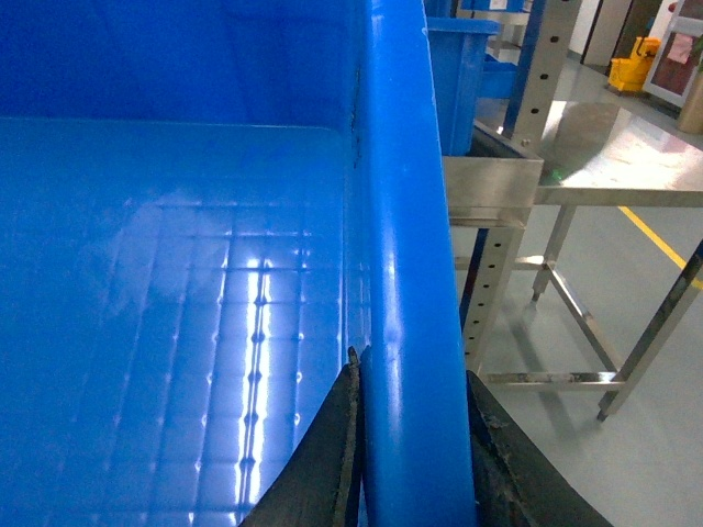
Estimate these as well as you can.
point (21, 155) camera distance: 0.273 meters
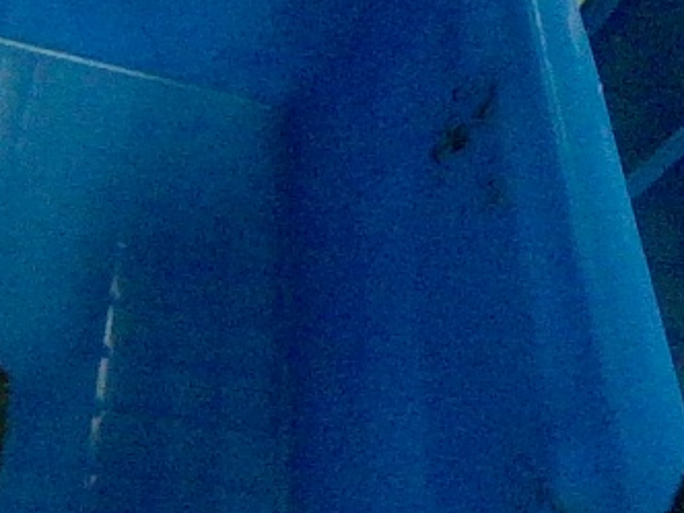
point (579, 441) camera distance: 0.152 meters
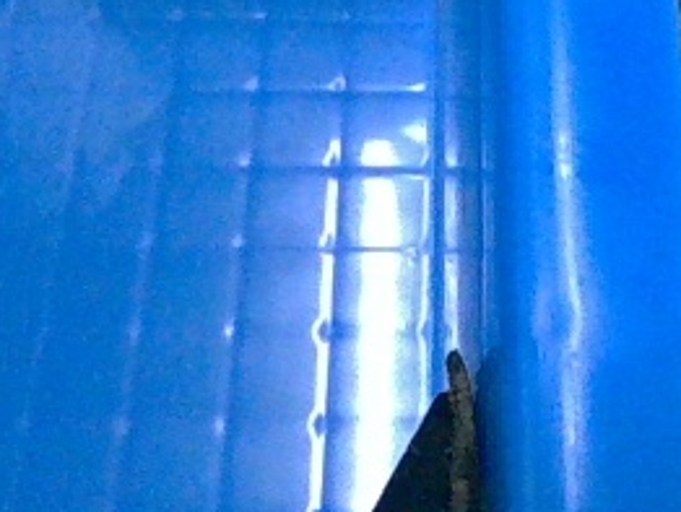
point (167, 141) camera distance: 0.247 meters
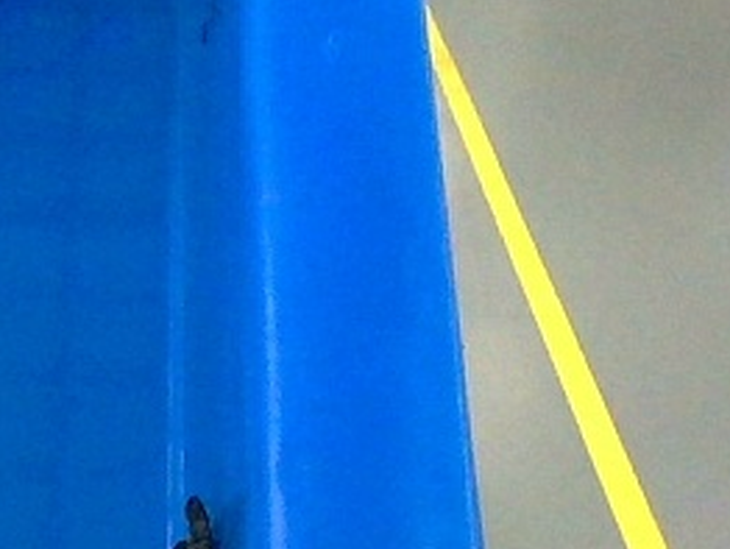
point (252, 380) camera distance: 0.081 meters
